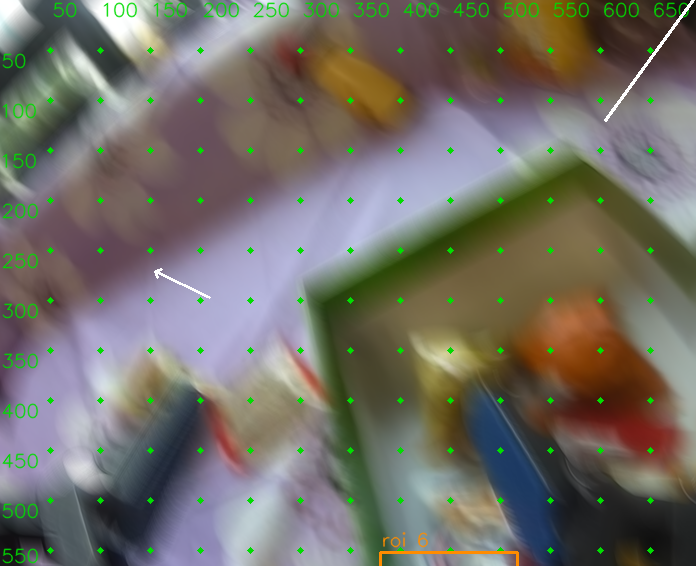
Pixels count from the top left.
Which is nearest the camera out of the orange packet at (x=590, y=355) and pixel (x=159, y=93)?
orange packet at (x=590, y=355)

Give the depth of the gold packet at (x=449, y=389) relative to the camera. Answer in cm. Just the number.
20

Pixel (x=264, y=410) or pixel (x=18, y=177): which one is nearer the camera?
pixel (x=264, y=410)

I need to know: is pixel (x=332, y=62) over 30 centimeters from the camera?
yes

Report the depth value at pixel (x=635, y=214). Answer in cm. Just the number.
20

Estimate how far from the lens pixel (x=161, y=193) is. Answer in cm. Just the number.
57

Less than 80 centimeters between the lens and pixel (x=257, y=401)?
yes

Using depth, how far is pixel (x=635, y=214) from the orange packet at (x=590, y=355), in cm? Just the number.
9

